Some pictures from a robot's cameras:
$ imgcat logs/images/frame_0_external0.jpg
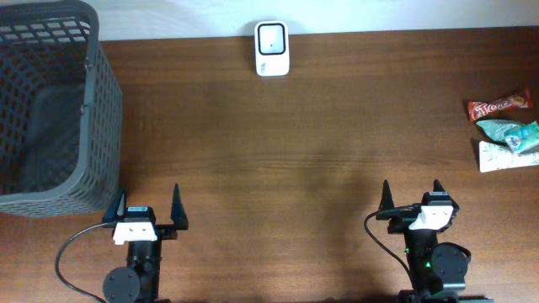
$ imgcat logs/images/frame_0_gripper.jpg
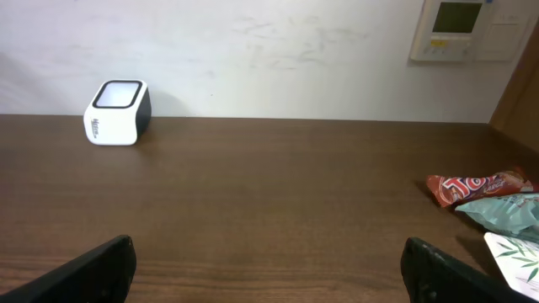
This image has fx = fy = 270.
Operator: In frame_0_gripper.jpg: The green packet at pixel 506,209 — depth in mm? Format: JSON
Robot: {"value_mm": 301}
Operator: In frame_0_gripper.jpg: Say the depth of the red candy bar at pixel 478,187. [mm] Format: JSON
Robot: {"value_mm": 373}
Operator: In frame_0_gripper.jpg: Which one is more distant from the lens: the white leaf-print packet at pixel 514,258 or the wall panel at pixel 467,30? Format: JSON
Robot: {"value": "wall panel"}
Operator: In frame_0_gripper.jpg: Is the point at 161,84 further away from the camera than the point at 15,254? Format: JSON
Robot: {"value": true}
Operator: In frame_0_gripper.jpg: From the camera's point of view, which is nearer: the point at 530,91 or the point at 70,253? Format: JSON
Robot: {"value": "point at 70,253"}
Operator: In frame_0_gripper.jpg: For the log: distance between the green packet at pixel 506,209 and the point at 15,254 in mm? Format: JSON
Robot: {"value_mm": 533}
